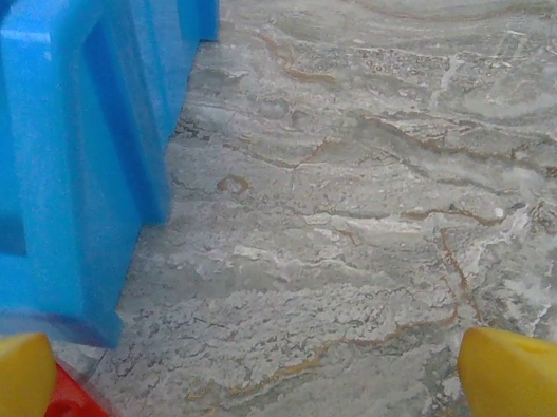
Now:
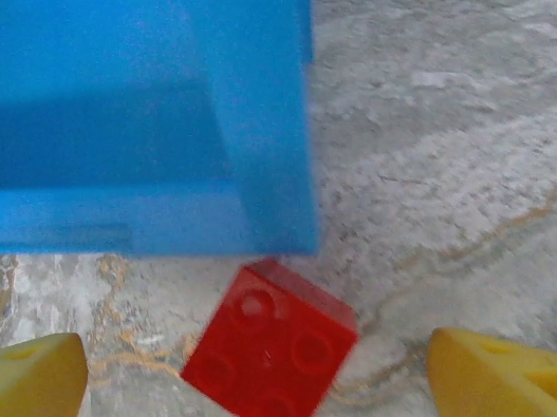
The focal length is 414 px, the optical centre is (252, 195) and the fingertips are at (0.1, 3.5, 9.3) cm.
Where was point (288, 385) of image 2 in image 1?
out of view
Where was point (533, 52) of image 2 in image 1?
[318, 246]
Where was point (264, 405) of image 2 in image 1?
out of view
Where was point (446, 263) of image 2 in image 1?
[230, 399]
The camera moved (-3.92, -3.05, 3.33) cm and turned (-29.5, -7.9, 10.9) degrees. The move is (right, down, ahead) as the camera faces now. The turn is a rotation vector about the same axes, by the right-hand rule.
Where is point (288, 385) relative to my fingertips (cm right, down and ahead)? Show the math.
In image 1: out of view, so can't triangulate
Estimated depth ≈ 9.3 cm
Right of the camera = (x - centre x) × depth / focal length = (288 - 252) × 9.3 / 414 = 0.8 cm
Down from the camera = (y - centre y) × depth / focal length = (385 - 195) × 9.3 / 414 = 4.3 cm
From the fingertips = (right, down, depth) - fingertips = (0.8, 4.3, 9.3) - (0.1, 3.5, 9.3) = (0.7, 0.8, 0.0) cm
Between the fingers? yes
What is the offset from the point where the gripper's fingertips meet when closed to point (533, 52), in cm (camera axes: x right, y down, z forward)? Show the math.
In image 1: (318, 246)
Lens distortion: small
With the camera's turn undone = (318, 246) rotated by (29.5, 7.9, -10.9) degrees = (375, 1)
Shift in x = 375 - 533 = -158 px
Pixels from centre = 375 - 252 = 123 px
Depth = (focal length × move right - pixels from centre × move ahead) / shift = (414 × (-3.92) - 123 × 3.33) / (-158) = (-1622.88 - 409.59) / (-158) = -2032.47 / (-158) = 12.9 cm
Right of the camera = (x - centre x) × depth / focal length = (533 - 252) × 12.9 / 414 = 8.8 cm
Down from the camera = (y - centre y) × depth / focal length = (52 - 195) × 12.9 / 414 = -4.5 cm
From the fingertips = (right, down, depth) - fingertips = (8.8, -4.5, 12.9) - (0.1, 3.5, 9.3) = (8.7, -8.0, 3.6) cm
Between the fingers? no
